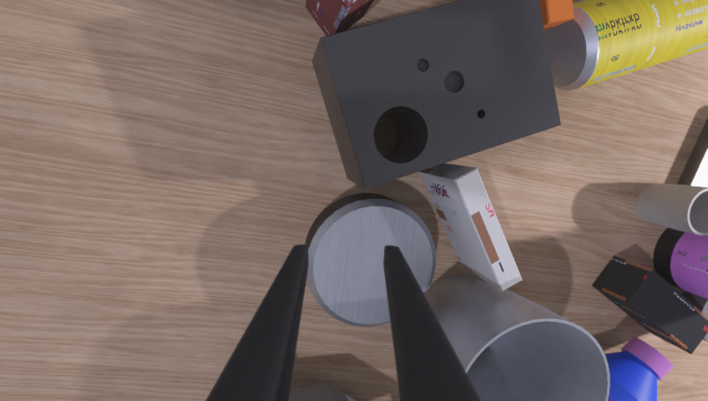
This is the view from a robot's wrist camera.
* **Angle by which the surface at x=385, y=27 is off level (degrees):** 0 degrees
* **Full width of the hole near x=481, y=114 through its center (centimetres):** 0.5 cm
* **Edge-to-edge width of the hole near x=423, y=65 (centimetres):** 0.7 cm
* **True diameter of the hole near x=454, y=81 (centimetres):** 1.1 cm
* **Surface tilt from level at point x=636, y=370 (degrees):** 57 degrees
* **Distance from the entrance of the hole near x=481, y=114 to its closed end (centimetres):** 0.6 cm
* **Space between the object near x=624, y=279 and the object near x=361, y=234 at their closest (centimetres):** 15.3 cm
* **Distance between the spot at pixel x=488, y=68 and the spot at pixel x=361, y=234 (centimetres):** 11.9 cm
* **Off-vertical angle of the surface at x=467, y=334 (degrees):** 4 degrees
